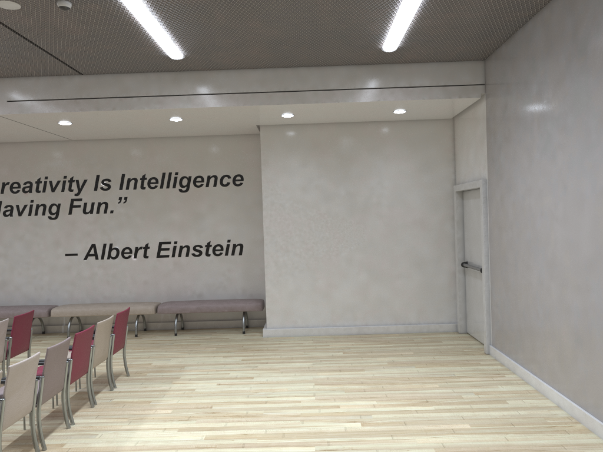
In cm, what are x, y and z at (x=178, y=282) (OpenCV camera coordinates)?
(-226, 103, 955)

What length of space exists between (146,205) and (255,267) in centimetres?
230

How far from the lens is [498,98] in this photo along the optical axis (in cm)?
659

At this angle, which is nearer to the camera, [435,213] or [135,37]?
[135,37]

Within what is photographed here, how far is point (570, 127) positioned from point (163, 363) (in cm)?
575

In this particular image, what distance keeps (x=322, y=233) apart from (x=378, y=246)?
0.94m

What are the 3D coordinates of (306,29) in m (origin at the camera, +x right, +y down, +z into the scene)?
(0.05, -2.14, 5.67)

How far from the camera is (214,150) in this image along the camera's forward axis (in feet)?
31.2

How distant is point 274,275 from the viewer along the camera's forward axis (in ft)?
28.5

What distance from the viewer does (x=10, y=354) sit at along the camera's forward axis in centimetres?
622

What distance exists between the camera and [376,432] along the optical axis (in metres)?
4.70

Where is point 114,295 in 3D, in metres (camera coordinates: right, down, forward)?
(-3.43, 1.26, 9.57)

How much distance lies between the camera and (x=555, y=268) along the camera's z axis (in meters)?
5.20

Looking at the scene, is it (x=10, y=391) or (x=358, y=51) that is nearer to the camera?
(x=10, y=391)

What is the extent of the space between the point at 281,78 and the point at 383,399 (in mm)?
4297

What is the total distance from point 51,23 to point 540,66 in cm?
501

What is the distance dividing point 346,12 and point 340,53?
4.32 feet

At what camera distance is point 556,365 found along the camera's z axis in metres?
5.25

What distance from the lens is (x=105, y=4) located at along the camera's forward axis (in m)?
4.87

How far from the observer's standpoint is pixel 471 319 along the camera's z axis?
8.18m

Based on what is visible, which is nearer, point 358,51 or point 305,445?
point 305,445

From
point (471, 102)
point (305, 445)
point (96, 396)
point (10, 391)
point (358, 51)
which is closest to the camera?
point (10, 391)

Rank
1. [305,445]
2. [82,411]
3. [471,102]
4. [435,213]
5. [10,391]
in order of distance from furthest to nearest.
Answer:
[435,213]
[471,102]
[82,411]
[305,445]
[10,391]
